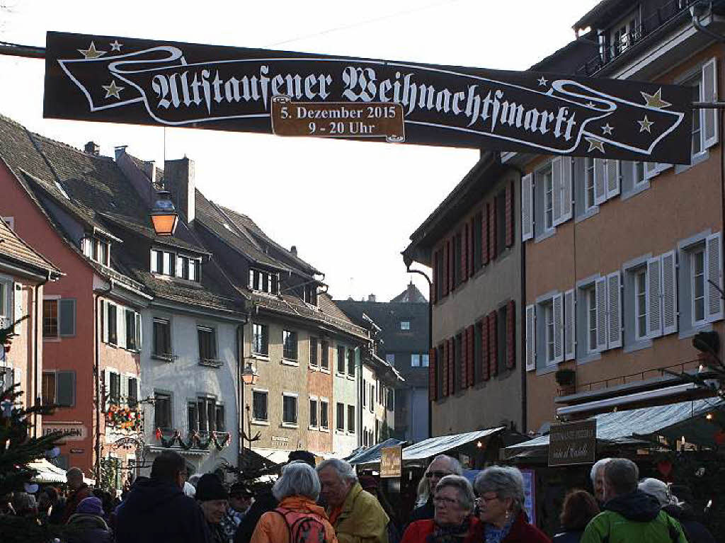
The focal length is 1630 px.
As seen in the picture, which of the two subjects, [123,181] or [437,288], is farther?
[123,181]

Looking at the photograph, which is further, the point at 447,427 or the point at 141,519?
the point at 447,427

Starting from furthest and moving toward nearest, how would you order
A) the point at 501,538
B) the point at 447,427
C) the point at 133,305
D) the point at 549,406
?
the point at 133,305 → the point at 447,427 → the point at 549,406 → the point at 501,538

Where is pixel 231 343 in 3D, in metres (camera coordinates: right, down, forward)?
(-5.34, 2.93, 66.19)

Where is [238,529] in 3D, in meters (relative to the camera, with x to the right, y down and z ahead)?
(-0.77, 1.61, 10.15)

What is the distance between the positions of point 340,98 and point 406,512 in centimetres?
1391

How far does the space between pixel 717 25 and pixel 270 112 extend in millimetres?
11977

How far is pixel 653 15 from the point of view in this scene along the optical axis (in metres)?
27.3

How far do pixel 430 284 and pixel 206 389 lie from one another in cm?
1858

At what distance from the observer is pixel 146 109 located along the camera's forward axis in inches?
500

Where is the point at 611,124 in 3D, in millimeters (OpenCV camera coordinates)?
(2127, -1253, 13922)

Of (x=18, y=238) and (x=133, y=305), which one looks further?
(x=133, y=305)

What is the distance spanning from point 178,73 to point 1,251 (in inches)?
1234

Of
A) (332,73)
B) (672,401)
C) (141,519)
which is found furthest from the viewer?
(672,401)

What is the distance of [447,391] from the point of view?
44844 mm

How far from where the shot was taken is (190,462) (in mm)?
61969

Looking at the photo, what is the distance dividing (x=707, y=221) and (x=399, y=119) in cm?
1173

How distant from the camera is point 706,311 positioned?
2362 cm

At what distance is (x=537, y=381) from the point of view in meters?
33.1

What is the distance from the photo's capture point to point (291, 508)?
8641 mm

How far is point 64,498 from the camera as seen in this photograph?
972 inches

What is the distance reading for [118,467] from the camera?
54.4 m

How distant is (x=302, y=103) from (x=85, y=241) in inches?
1783
